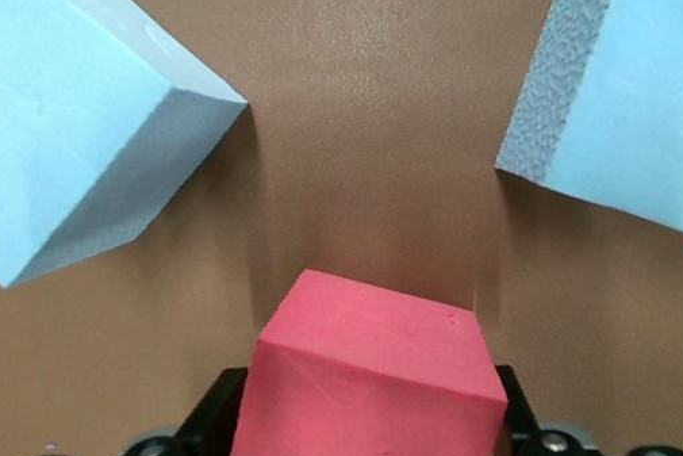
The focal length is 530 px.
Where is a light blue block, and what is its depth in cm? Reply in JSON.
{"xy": [674, 107], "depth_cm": 11.3}
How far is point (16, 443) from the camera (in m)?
0.18
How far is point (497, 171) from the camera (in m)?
0.17
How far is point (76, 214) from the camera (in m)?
0.12
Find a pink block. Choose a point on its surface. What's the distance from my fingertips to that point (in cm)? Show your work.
Where the fingertips would meet: pixel (367, 384), depth ≈ 16.4 cm
Pink block: pixel (373, 407), depth ≈ 11.7 cm
Ahead = object depth − fingertip depth = 11.7 − 16.4 = -4.7 cm
Right of the fingertips ≈ 0.5 cm
Down from the fingertips ≈ -1.2 cm
Straight-line distance = √(ahead² + right² + down²) = √((-4.7)² + 0.5² + (-1.2)²) = 4.9 cm
